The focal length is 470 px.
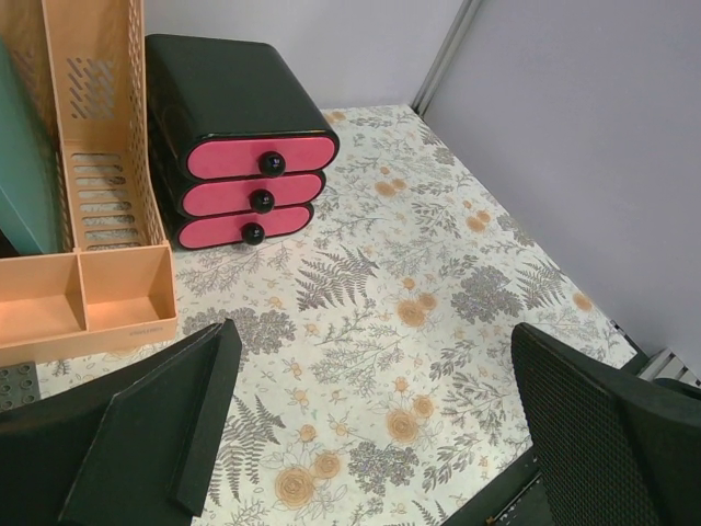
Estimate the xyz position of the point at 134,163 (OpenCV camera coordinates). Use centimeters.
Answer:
(-28.4, -13.1, 63.9)

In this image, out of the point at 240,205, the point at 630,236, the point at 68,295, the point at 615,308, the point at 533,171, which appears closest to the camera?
the point at 68,295

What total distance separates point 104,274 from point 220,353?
0.421 meters

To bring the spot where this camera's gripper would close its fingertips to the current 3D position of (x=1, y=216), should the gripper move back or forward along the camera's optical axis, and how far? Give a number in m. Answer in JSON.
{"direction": "forward", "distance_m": 0.268}

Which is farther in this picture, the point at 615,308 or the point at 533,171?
the point at 533,171

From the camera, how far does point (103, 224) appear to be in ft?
1.962

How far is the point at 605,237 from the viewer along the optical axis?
867 millimetres

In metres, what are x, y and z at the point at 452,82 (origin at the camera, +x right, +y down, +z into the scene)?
(0.230, -0.402, 1.040)

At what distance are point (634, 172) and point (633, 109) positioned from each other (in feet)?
0.355

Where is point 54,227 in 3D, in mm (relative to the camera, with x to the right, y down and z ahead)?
(-319, -38, 525)

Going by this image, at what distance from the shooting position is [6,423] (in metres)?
0.071

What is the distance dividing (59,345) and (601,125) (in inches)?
34.52

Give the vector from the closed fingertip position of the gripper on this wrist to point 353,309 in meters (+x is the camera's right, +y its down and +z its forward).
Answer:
(-0.002, 0.043, 0.495)

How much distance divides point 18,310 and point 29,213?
99 millimetres

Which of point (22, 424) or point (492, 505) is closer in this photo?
point (22, 424)

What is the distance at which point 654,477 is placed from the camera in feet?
0.221

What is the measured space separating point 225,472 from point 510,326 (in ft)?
1.543

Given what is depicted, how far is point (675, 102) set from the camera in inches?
28.61

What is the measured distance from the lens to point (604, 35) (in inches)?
30.80

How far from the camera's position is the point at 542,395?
0.379 feet

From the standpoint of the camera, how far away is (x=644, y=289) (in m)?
0.835

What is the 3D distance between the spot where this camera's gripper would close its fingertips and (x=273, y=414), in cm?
40.3

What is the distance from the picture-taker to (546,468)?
0.374ft

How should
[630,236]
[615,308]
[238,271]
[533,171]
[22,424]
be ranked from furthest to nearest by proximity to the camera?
[533,171], [615,308], [630,236], [238,271], [22,424]

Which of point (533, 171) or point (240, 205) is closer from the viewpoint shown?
point (240, 205)

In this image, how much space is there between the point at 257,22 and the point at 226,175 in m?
0.335

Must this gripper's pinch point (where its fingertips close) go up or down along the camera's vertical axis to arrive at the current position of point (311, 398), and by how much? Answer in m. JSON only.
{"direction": "down", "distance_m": 0.135}
